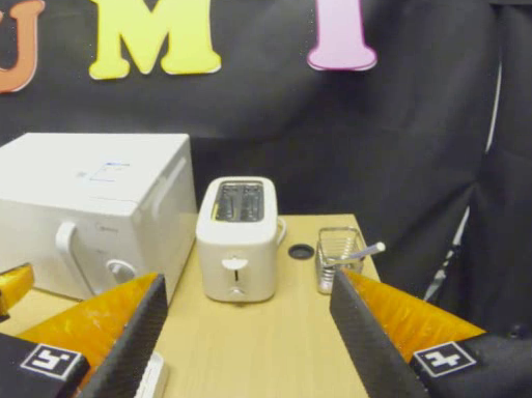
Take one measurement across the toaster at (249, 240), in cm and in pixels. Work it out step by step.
Physical size: about 13.1 cm
Edge pixels: (196, 240), (281, 240)
Size in pixels = 281 - 196 = 85 px
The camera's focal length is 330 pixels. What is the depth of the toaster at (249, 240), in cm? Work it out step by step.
Distance = focal length * physical size / size in pixels = 330 * 13.1 / 85 = 50.9 cm
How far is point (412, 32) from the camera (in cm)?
69.9
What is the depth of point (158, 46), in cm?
79.5
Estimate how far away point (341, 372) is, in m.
0.35
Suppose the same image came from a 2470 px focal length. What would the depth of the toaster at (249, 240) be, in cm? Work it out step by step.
Distance = focal length * physical size / size in pixels = 2470 * 13.1 / 85 = 380.7 cm
